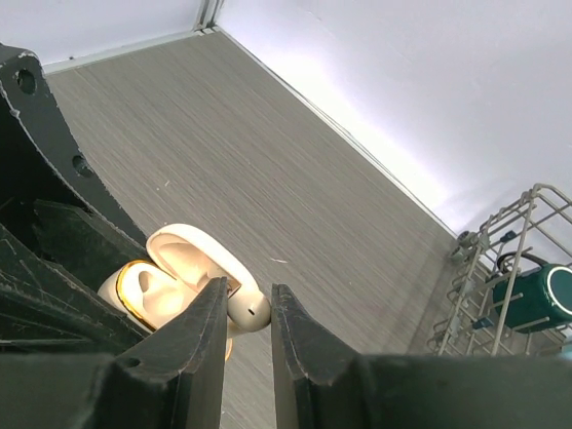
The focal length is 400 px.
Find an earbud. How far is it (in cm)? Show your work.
Pixel: (248, 308)
Endpoints: (233, 294), (265, 325)
Apparent size = sqrt((265 - 233)^2 + (325 - 294)^2) = 45 px
Physical size: about 1.6 cm
Distance from the camera = focal length * physical size / apparent size = 400 * 1.6 / 45 = 14.2 cm
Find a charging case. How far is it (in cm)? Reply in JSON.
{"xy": [149, 291], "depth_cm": 14.8}
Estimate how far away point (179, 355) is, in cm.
8.0
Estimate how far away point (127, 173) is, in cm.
53.1
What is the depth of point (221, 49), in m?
0.763
